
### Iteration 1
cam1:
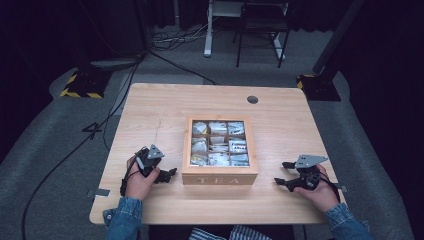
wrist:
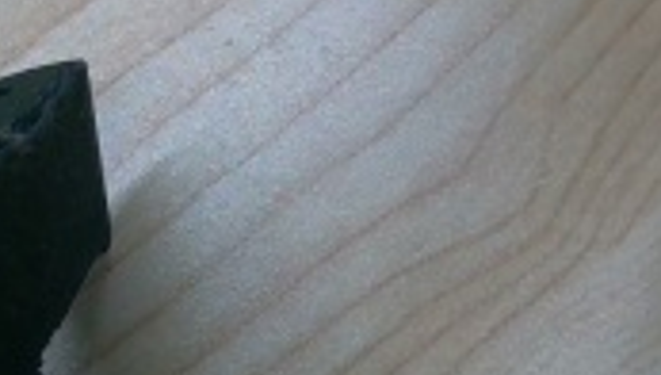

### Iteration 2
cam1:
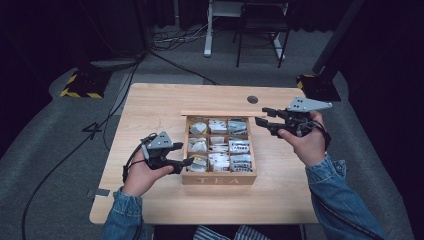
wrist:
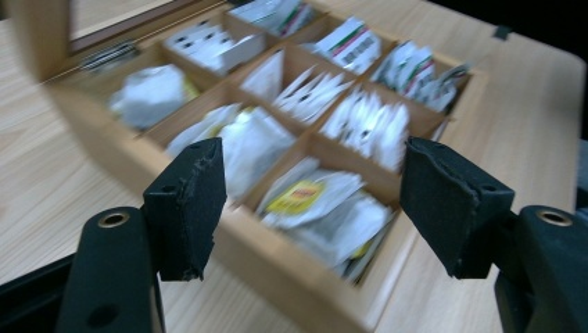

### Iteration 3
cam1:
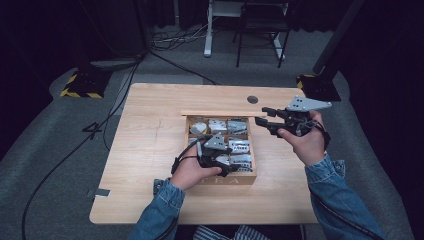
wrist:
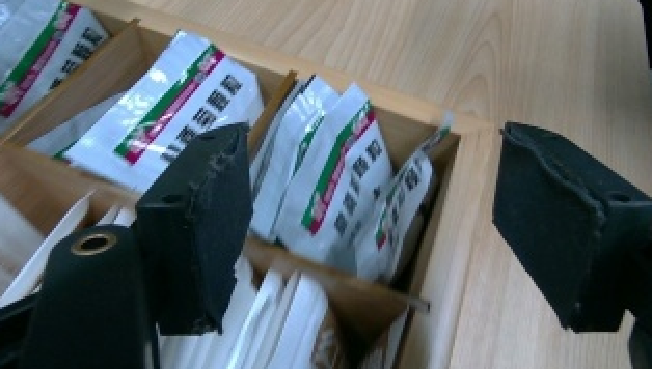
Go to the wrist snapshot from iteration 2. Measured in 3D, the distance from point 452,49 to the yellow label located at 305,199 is 37.4 cm.
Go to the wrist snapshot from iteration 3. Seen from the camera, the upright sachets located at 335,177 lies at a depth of 15.4 cm.
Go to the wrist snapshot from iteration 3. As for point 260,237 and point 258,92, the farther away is point 258,92.
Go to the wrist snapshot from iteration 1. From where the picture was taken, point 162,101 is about 10.7 cm away.
